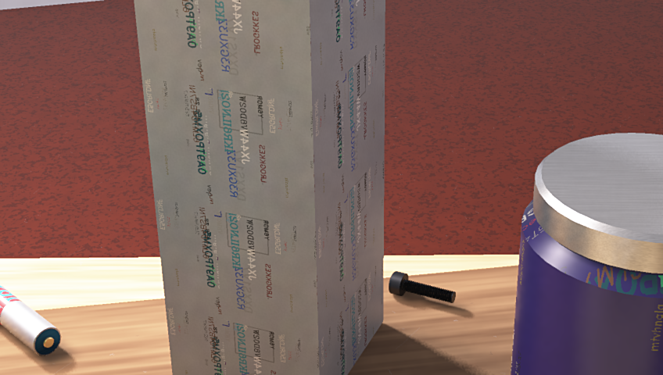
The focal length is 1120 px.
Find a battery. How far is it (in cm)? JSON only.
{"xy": [27, 324], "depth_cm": 50.6}
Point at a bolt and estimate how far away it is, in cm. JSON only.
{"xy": [405, 285], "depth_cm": 54.1}
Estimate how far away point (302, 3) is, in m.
0.38
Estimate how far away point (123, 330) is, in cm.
52.4
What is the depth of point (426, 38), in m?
3.33
